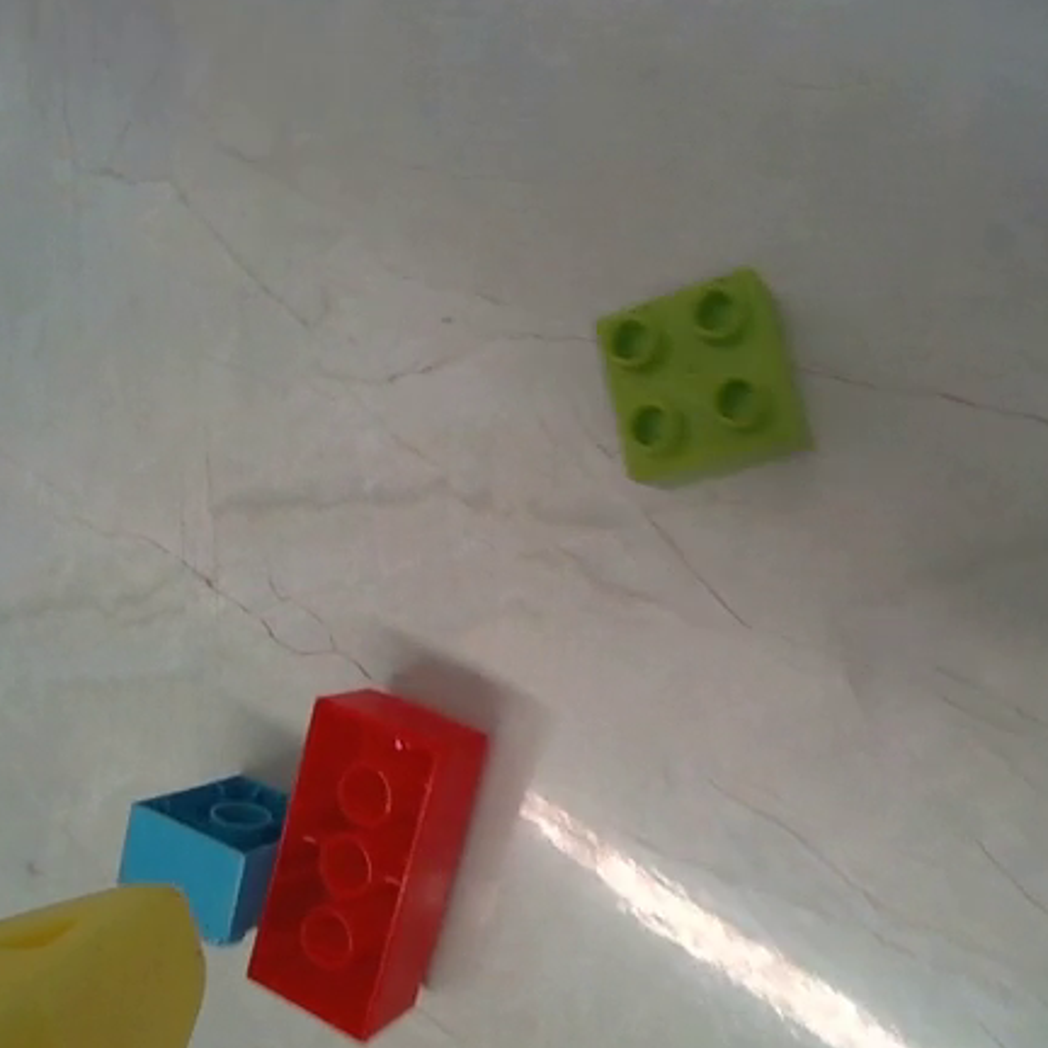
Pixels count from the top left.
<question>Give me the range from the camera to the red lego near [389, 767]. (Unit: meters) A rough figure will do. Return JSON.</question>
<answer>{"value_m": 0.19}</answer>
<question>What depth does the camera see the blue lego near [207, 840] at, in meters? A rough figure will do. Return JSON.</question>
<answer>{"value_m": 0.19}</answer>
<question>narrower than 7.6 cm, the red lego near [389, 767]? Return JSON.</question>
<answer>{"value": true}</answer>
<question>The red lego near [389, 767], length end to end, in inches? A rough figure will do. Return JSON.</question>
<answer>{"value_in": 3}</answer>
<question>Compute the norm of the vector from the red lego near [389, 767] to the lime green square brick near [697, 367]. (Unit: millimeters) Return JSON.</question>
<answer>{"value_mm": 98}</answer>
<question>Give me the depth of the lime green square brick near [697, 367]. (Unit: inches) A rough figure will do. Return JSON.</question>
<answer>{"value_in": 7}</answer>
